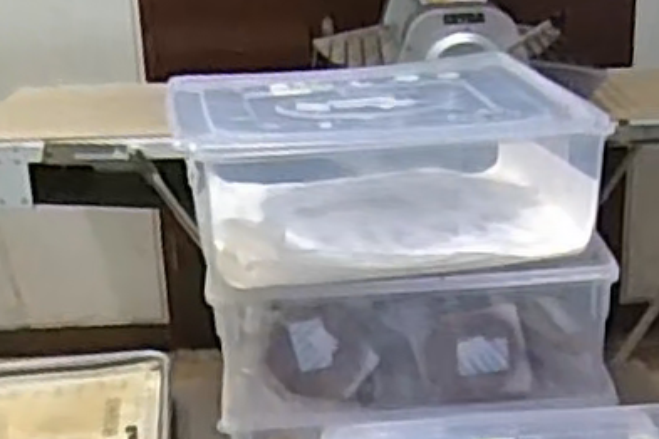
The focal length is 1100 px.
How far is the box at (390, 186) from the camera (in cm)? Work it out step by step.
Edge pixels: (186, 164), (614, 128)
Physical span ≈ 41.0 cm
Span in the image = sqrt((614 - 186)^2 + (164 - 128)^2) = 430 px
Depth = focal length * physical span / span in the image = 1100 * 41.0 / 430 = 104.9 cm
